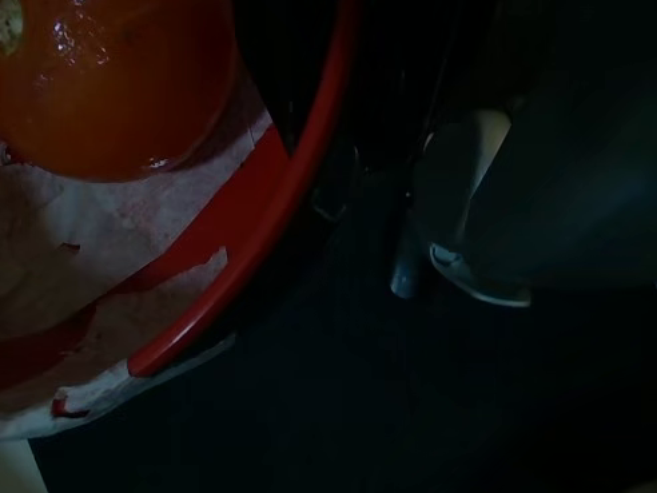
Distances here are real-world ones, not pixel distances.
Distance, pixel 215,159 to pixel 4,10? approx. 2.1 inches
Distance, pixel 2,408 to pixel 398,269? approx. 21.9 inches
Distance, pixel 86,123 to pixel 74,87? approx. 0.3 inches
Depth to pixel 39,420, please. approx. 3.0 inches
Say which is nearer to the lens: pixel 4,10 or pixel 215,159. pixel 4,10
I wonder if pixel 86,123 is further away from the camera than pixel 398,269. Reply YES or NO. NO
What's the camera depth reading for pixel 74,87? approx. 3.8 inches
